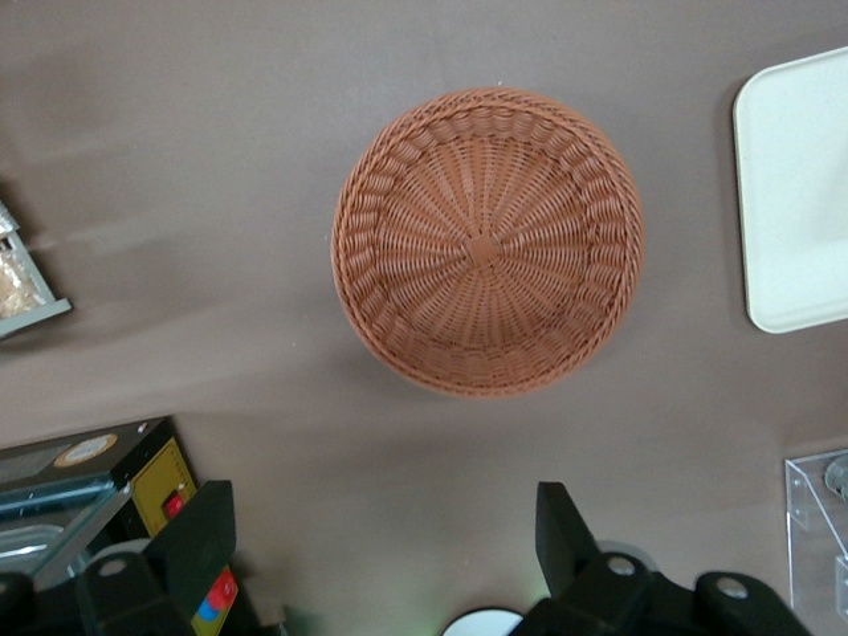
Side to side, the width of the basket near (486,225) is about 285 millimeters.
